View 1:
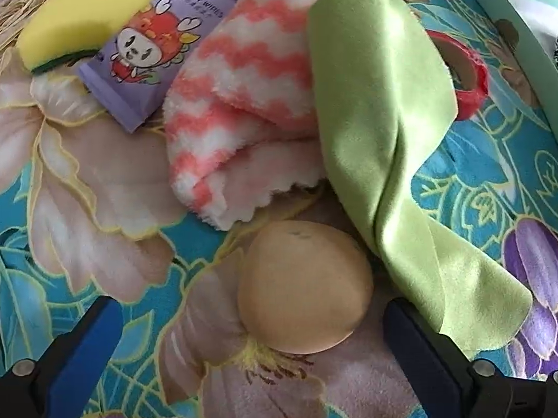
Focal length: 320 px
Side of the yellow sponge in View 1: left.
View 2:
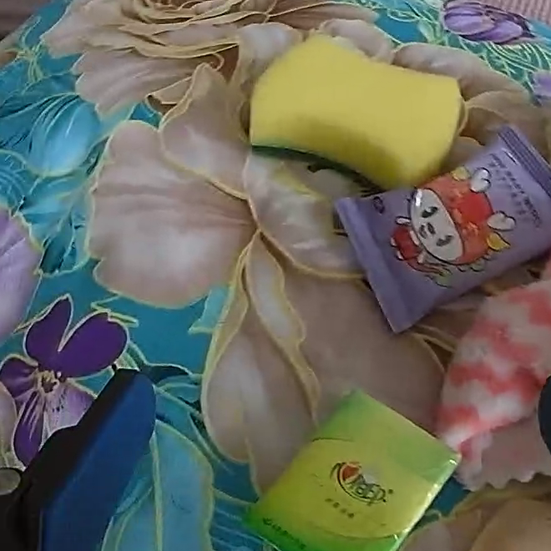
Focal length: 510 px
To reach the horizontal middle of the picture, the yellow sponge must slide left.
